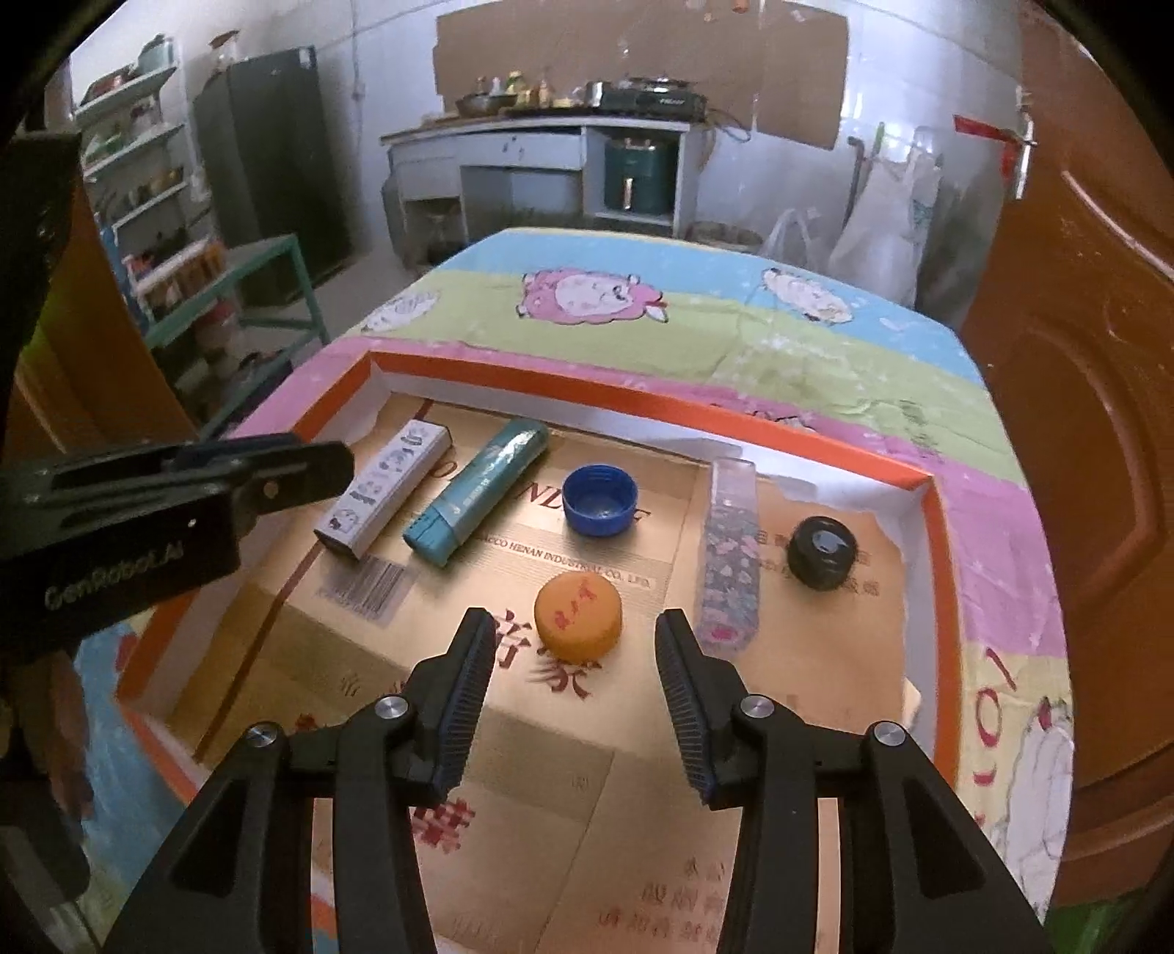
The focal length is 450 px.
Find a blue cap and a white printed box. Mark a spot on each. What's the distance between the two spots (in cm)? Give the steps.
Blue cap: at (600, 500), depth ≈ 18.7 cm
White printed box: at (386, 489), depth ≈ 18.5 cm
Offset in the image plane ≈ 9.3 cm
Depth offset = 18.7 - 18.5 = 0.2 cm
Straight-line distance = √(offset in the image plane² + depth offset²) = √(9.3² + 0.2²) = 9.3 cm
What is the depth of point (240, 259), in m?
0.99
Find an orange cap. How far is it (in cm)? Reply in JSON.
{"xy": [578, 613], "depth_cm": 14.5}
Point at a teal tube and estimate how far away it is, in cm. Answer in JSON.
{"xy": [481, 500], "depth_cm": 18.0}
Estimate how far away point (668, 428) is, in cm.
19.9
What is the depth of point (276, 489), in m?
0.11
